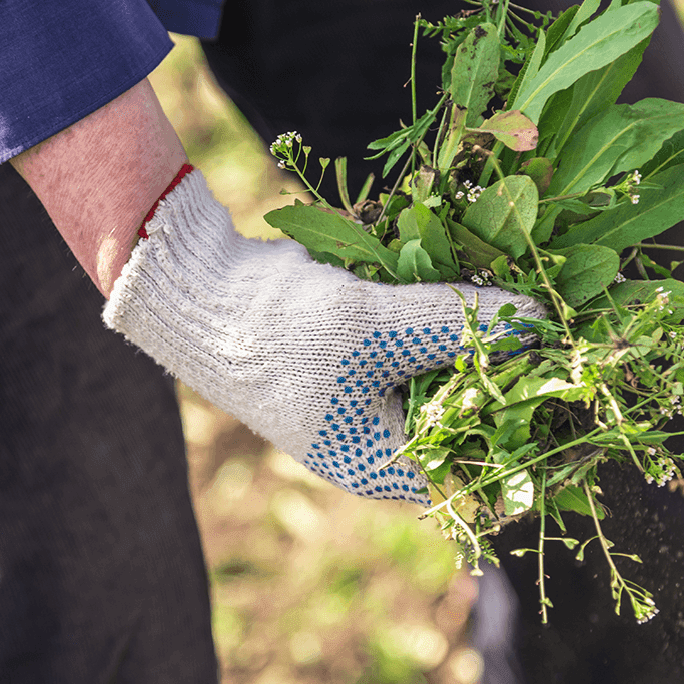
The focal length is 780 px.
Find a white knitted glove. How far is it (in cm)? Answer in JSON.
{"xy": [291, 337], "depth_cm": 36.5}
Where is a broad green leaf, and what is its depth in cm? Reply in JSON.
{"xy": [652, 207], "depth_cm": 34.0}
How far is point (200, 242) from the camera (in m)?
0.384
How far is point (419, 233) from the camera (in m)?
0.335
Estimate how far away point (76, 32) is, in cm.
34.6
